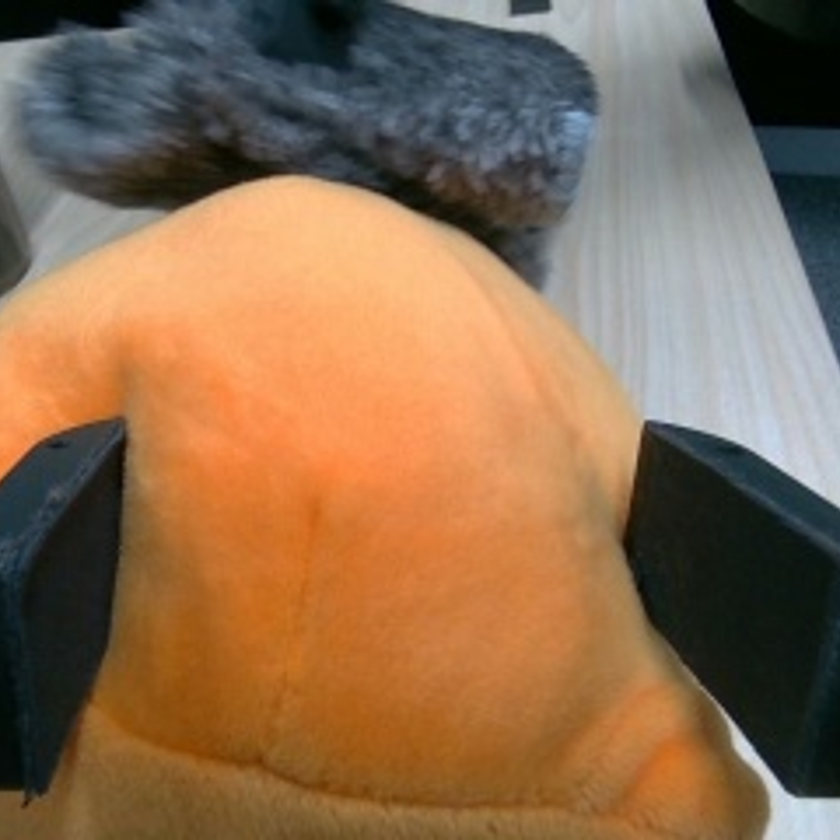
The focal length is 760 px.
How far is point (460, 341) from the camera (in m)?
0.089
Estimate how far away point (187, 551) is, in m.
0.085
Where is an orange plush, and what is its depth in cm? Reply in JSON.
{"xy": [390, 673], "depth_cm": 7.8}
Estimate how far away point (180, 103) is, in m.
0.130
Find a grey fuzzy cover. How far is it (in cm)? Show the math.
Pixel: (446, 120)
Edges: (39, 63), (579, 166)
Size in pixels = sqrt((579 - 39)^2 + (166 - 63)^2) = 550 px
Actual size: about 9.9 cm
Depth = focal length * actual size / size in pixels = 760 * 9.9 / 550 = 13.7 cm
